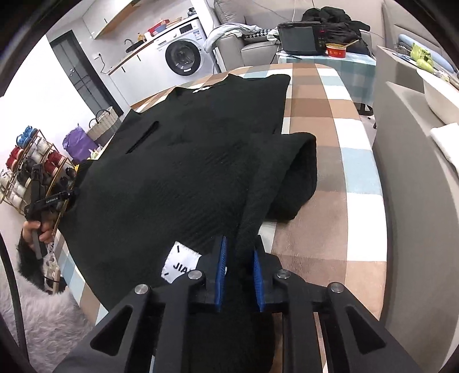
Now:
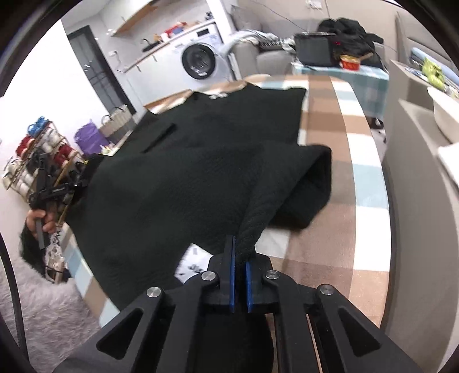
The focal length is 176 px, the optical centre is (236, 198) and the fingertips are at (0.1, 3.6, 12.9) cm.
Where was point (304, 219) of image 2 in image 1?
[292, 209]
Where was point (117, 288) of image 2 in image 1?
[109, 293]
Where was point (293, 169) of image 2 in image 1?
[280, 159]
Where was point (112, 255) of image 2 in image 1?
[104, 261]
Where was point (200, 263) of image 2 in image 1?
[185, 262]
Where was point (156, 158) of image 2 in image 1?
[141, 158]
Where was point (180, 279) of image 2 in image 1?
[166, 279]
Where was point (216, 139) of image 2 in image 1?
[198, 133]
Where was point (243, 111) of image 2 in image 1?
[225, 103]
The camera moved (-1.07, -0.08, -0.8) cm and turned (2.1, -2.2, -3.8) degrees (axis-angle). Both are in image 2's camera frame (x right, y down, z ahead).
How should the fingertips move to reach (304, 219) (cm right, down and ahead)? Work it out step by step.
In image 1: (292, 209)
Lens distortion: small
Corrected for the turn = (292, 209) rotated by (-2.1, 2.2, 3.8) degrees = (299, 220)
Disparity in x = 299 − 304 = -5 px, too small to triangulate
Depth by eye ≈ 14.8 cm
Right of the camera ≈ 6.1 cm
Down from the camera ≈ 1.8 cm
Offset = (right, down, depth) − fingertips = (6.1, 1.8, 14.8) − (0.1, 3.6, 12.9) = (6.0, -1.8, 1.9) cm
Between the fingers? no
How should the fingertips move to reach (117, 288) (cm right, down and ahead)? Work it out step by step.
In image 1: (109, 293)
Lens distortion: too large to triangulate
Depth by eye ≈ 14.8 cm
Right of the camera ≈ -13.7 cm
Down from the camera ≈ 10.3 cm
Offset = (right, down, depth) − fingertips = (-13.7, 10.3, 14.8) − (0.1, 3.6, 12.9) = (-13.8, 6.7, 1.9) cm
Between the fingers? no
